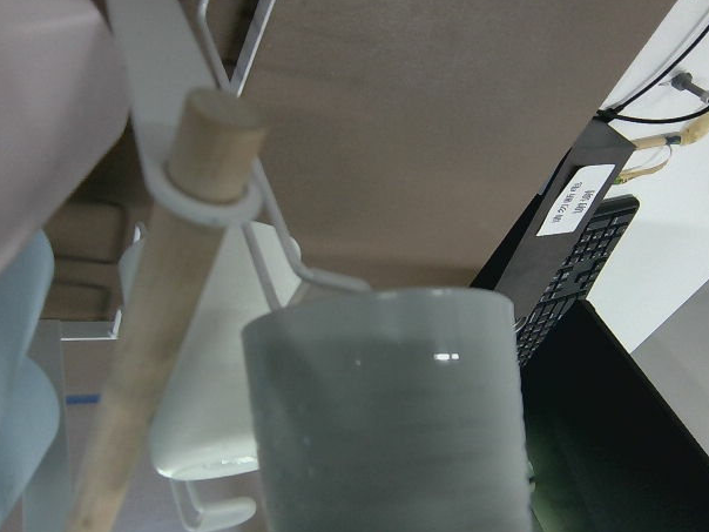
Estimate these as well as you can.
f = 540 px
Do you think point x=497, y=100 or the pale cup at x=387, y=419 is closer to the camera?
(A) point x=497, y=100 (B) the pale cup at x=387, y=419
(B) the pale cup at x=387, y=419
